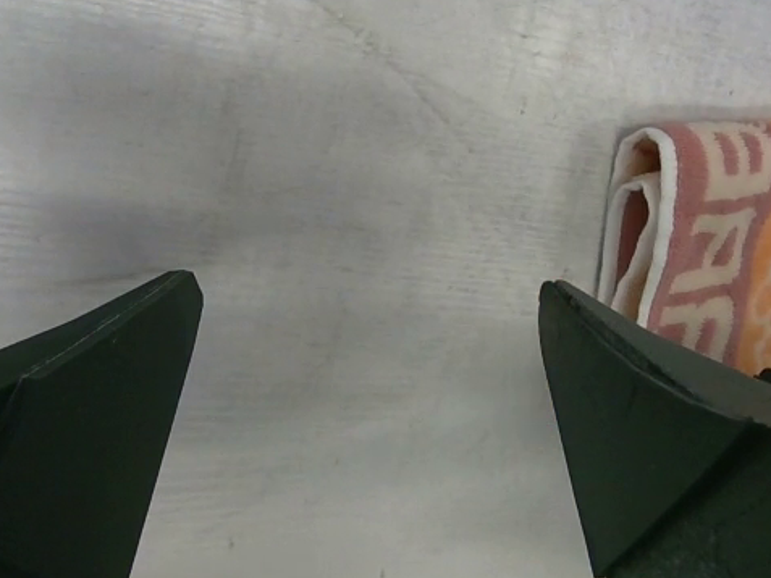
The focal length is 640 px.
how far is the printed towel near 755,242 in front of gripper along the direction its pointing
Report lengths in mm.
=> 81
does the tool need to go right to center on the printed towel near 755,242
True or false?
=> True.
